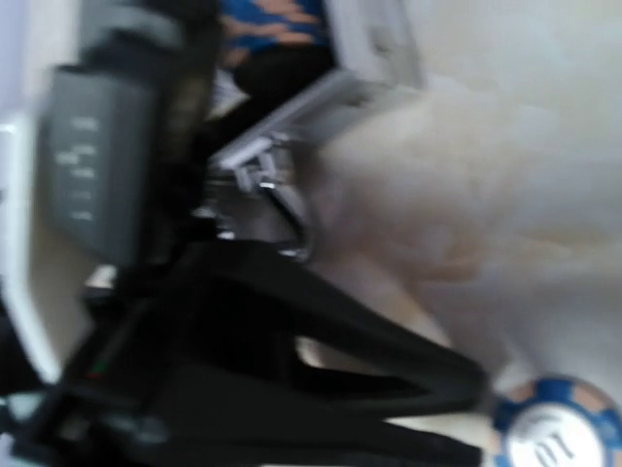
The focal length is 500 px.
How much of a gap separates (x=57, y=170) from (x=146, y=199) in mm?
17

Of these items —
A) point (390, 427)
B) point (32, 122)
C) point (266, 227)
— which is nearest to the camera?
point (32, 122)

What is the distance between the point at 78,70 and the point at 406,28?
0.372ft

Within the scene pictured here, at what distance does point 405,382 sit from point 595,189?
0.249ft

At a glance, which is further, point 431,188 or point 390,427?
point 431,188

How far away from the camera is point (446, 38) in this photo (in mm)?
142

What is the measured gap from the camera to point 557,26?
0.116 meters

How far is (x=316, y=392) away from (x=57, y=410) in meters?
0.085

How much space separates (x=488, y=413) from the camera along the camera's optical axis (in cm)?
13.7

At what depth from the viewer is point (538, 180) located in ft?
0.405

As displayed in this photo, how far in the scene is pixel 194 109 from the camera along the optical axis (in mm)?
99

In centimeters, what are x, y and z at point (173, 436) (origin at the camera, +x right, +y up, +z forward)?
(-2.7, -4.2, 9.6)

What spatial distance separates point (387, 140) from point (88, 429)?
123mm

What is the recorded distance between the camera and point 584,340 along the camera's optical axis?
0.378 feet

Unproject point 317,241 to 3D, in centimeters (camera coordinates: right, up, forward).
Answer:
(0.4, -0.3, 19.1)

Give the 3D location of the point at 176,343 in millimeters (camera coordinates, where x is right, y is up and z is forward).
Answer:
(-31, -26, 115)

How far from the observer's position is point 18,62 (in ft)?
2.255

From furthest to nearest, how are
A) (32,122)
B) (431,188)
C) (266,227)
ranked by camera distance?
1. (266,227)
2. (431,188)
3. (32,122)

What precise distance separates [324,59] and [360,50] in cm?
1.4

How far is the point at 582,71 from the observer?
0.368 ft

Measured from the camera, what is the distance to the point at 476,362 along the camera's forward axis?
0.458 feet

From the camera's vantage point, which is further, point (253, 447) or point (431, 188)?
point (431, 188)

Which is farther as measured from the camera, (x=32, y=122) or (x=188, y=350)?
(x=188, y=350)
